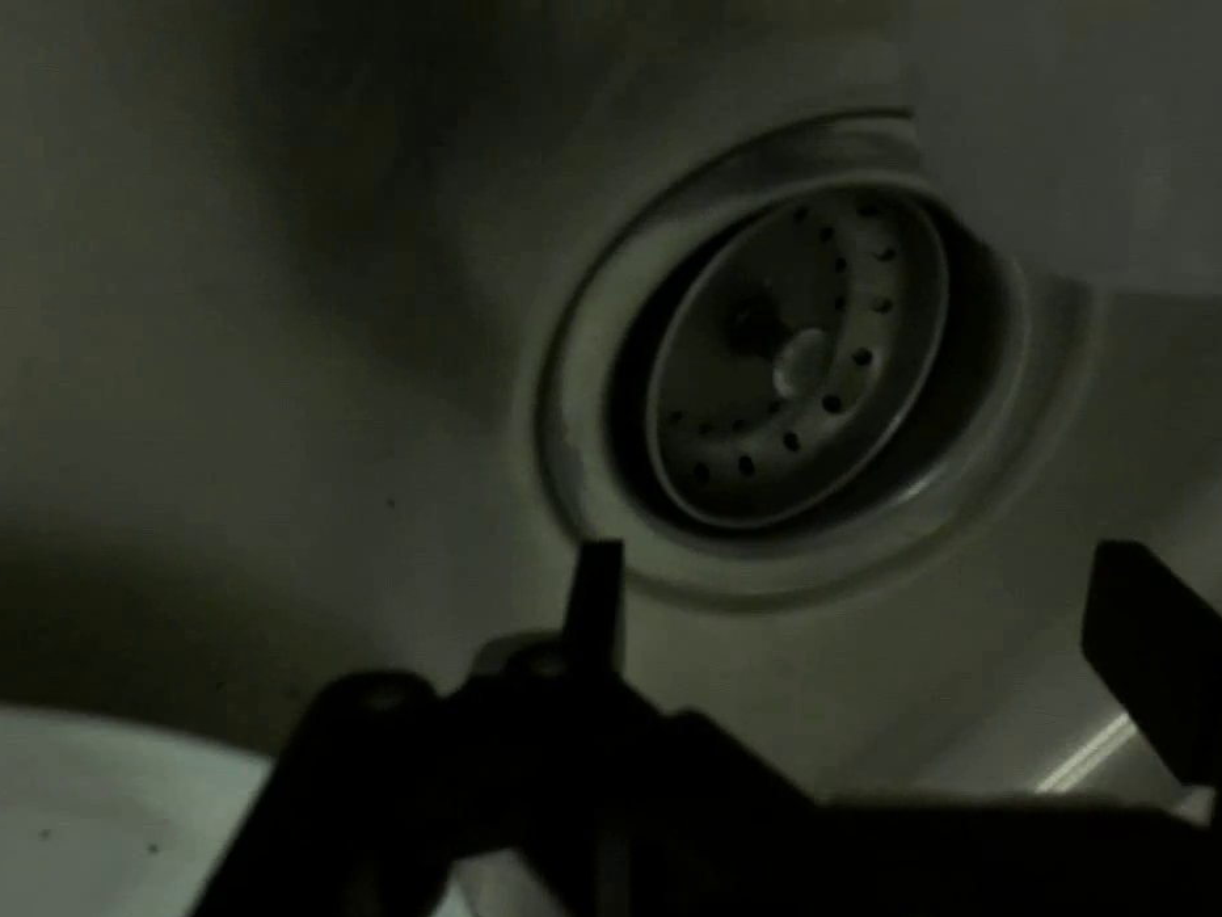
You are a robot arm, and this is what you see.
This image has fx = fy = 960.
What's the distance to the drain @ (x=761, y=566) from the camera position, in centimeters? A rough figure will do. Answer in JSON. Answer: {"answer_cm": 22}
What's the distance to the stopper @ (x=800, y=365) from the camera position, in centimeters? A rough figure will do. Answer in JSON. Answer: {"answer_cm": 19}
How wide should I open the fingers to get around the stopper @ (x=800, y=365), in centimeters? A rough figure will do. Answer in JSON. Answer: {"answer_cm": 7}
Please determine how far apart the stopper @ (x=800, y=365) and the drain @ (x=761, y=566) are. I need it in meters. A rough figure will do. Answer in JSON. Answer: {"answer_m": 0.05}
